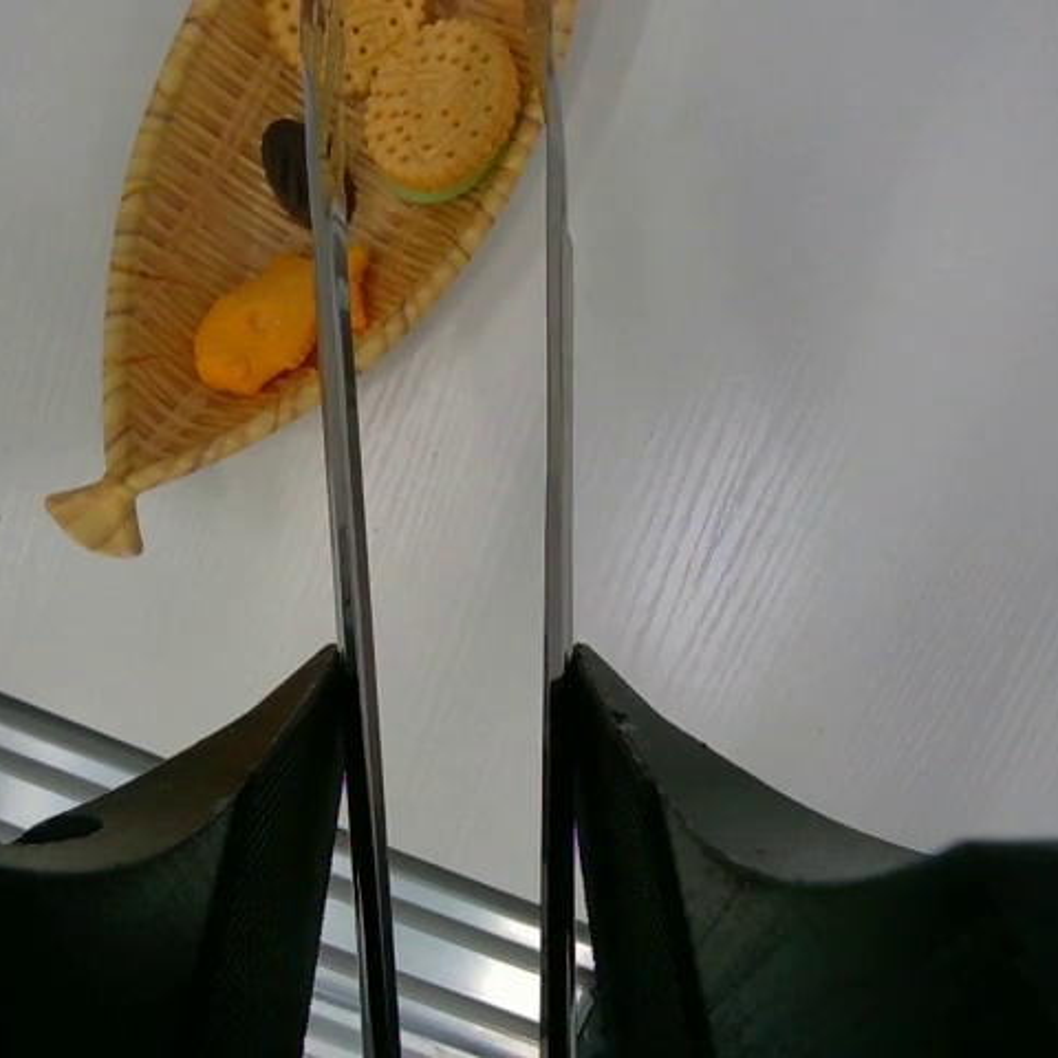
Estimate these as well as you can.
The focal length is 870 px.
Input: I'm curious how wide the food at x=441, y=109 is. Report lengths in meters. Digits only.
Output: 0.05
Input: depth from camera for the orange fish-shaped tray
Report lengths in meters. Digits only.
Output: 0.27
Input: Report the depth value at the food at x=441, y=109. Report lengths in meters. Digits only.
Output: 0.24
